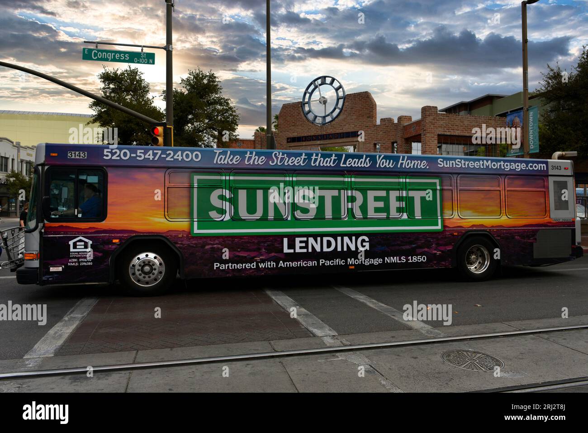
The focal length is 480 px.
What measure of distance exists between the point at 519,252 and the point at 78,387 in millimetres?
9560

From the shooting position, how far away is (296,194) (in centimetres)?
954

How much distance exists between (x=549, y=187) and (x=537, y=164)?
0.62 metres

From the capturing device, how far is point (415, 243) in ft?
33.1

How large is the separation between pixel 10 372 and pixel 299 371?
118 inches

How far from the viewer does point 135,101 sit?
34.3m

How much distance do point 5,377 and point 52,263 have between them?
152 inches

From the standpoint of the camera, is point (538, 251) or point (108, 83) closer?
point (538, 251)

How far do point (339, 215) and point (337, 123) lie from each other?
58.3ft

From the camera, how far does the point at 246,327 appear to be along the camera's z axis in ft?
22.1

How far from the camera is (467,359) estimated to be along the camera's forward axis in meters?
5.24

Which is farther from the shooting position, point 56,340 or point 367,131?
point 367,131

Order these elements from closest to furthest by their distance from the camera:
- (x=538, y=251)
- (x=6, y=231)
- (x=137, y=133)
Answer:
(x=6, y=231)
(x=538, y=251)
(x=137, y=133)

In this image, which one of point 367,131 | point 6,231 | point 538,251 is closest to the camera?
point 6,231

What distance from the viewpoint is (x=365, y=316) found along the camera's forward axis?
7.36 meters

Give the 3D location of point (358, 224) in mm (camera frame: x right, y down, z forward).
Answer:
(1328, 172, 9805)

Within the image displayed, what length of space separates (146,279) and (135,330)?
2.36 metres

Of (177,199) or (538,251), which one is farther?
(538,251)

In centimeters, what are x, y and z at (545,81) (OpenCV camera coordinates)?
(1200, -644, 2269)

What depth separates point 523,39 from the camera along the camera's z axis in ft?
55.5

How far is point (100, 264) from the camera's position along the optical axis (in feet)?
27.7
